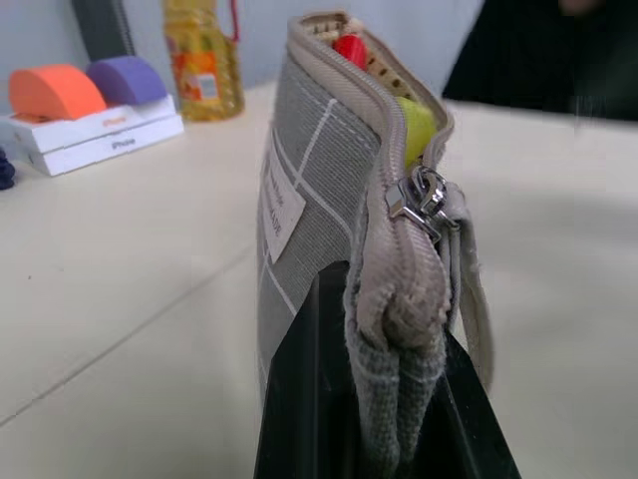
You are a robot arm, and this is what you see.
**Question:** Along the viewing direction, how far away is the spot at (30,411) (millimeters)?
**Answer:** 189 millimetres

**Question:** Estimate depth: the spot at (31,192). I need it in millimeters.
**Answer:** 415 millimetres

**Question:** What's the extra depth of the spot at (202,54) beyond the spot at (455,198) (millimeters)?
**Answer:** 476 millimetres

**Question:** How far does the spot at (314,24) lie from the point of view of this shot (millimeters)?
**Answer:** 162 millimetres

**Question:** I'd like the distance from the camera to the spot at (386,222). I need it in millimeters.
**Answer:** 68 millimetres

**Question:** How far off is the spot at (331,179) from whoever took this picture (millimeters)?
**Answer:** 108 millimetres

